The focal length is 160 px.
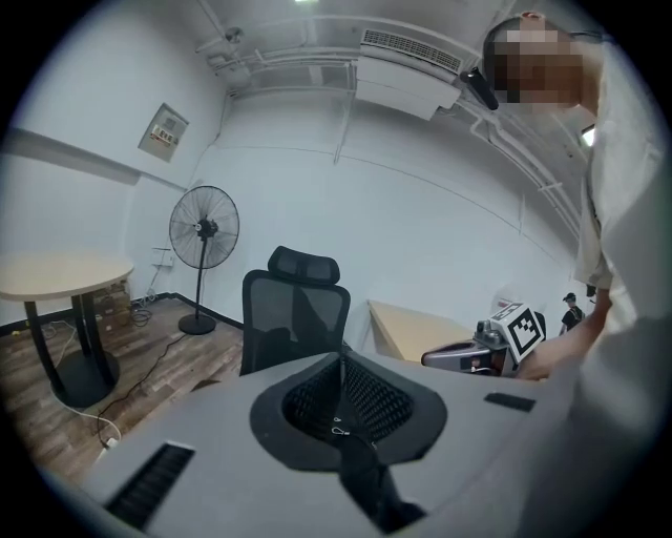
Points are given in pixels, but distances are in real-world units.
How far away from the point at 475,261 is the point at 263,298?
207.3 cm

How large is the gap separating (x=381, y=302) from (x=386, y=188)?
3.786 feet

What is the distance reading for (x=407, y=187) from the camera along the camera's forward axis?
4.763 ft

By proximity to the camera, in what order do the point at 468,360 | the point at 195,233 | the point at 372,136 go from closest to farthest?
1. the point at 468,360
2. the point at 195,233
3. the point at 372,136

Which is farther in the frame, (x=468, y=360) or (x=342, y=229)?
(x=342, y=229)

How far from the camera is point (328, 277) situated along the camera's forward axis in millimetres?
802

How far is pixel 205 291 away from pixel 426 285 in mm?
2565

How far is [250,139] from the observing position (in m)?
1.467

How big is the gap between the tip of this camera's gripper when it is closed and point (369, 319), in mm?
1548

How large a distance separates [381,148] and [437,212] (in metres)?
0.912

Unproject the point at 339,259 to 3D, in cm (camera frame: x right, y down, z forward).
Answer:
(1.9, -11.4, 153.1)

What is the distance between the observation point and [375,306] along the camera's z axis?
133.7 centimetres

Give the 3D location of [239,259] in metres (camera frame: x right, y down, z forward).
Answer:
(-1.070, -0.128, 1.572)

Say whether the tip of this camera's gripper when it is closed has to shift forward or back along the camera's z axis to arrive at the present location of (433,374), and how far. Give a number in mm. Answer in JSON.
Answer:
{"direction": "back", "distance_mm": 42}

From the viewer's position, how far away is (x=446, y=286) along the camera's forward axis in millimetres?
1507

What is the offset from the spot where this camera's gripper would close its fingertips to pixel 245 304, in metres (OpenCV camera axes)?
(-0.391, 0.086, 0.485)

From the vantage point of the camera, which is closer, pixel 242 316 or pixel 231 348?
pixel 231 348

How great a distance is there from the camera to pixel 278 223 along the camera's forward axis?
5.022ft

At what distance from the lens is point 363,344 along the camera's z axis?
1578 mm

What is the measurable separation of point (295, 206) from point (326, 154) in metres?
0.653

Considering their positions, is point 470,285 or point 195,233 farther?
point 470,285

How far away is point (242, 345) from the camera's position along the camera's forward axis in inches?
53.30

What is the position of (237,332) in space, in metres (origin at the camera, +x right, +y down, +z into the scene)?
(-1.109, 0.688, 1.526)

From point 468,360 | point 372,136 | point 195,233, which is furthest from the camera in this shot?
point 372,136

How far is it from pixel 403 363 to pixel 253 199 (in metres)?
1.918

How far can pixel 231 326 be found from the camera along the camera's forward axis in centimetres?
158.9

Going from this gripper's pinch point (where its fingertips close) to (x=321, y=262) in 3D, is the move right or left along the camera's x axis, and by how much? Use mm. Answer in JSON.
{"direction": "left", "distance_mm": 92}
